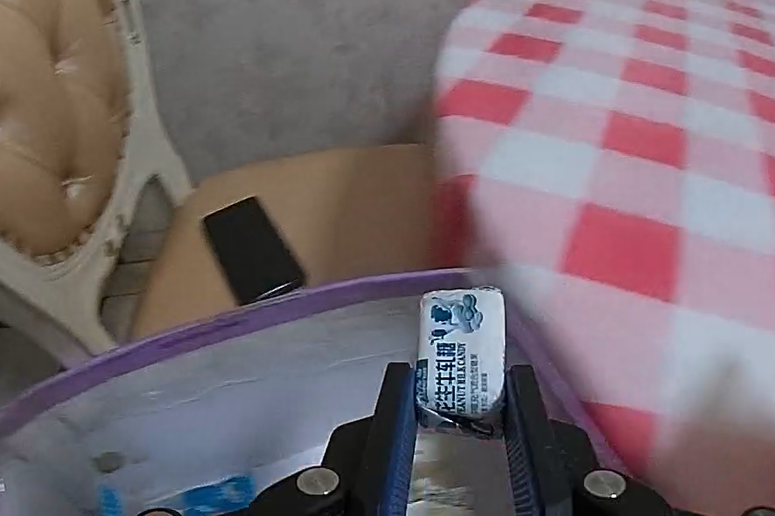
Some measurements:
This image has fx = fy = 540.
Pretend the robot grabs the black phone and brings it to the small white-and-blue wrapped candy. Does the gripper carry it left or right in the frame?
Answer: Right
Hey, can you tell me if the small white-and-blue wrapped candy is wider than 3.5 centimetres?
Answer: No
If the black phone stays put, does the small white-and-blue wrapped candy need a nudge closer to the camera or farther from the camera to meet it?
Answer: Farther
